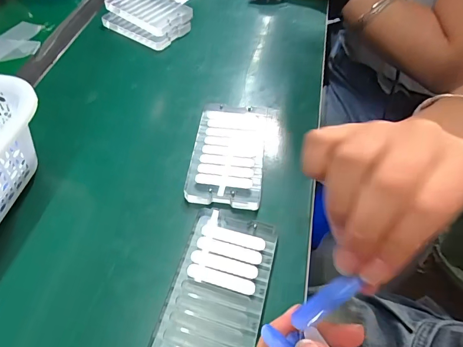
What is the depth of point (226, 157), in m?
0.324
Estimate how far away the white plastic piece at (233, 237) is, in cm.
26.9
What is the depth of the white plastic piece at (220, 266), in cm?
25.6
